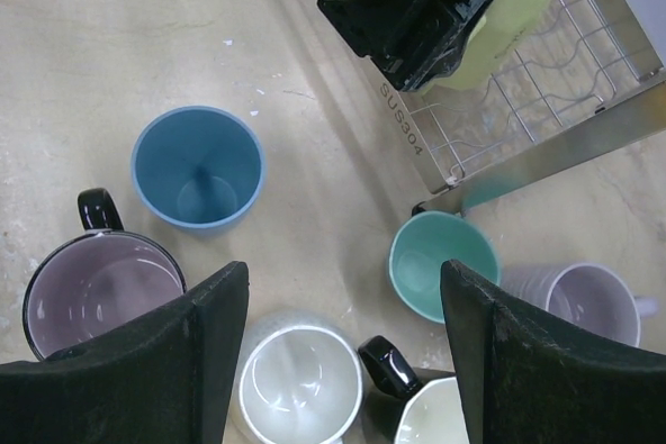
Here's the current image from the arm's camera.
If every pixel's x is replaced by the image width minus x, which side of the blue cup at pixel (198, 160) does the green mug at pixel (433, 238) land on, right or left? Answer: Left
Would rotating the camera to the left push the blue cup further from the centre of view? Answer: No
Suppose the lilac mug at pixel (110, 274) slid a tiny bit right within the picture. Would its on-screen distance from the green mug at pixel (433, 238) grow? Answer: No
